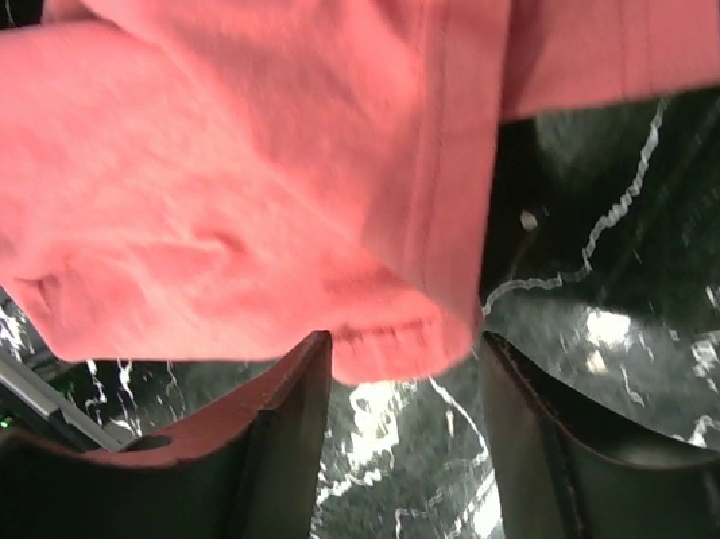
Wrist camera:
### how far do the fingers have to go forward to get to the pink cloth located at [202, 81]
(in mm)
The pink cloth located at [202, 81]: 40 millimetres.

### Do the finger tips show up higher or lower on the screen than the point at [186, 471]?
The finger tips are higher in the photo.

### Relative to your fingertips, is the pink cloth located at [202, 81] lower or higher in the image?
In the image, the pink cloth located at [202, 81] appears higher than the fingertips.

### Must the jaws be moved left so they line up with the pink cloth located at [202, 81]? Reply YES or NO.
YES

